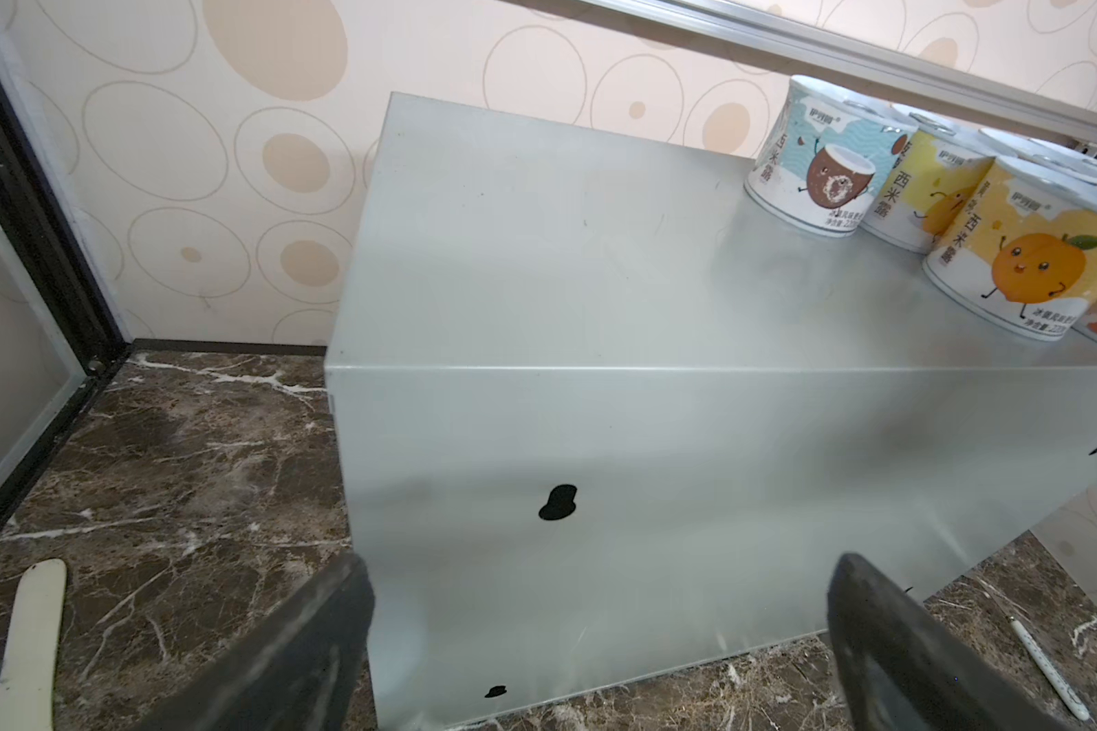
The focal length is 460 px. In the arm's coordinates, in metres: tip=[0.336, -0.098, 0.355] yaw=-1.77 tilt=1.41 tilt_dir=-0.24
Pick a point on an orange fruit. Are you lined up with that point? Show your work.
Orange fruit: pixel (1037, 265)
Where the gripper would land if it went straight down: (594, 584)
Error right in the image ≈ 0.212 m
Error up in the image ≈ 0.146 m
Image right, in the arm's axes = (cos(yaw), sin(yaw)) = (cos(-1.77), sin(-1.77)) = (-0.198, -0.980)
Image up, in the arm's axes = (-sin(yaw), cos(yaw)) = (0.980, -0.198)
Move = error right × image right + error up × image up = 0.212 × (-0.198, -0.980) + 0.146 × (0.980, -0.198) = (0.101, -0.237) m
New position = tip + move = (0.336, -0.098) + (0.101, -0.237) = (0.437, -0.335) m
Length of the move = √(0.101² + (-0.237)²) = 0.258 m
Lined up (within 0.02 m)? 0.258 ≥ 0.02, so no
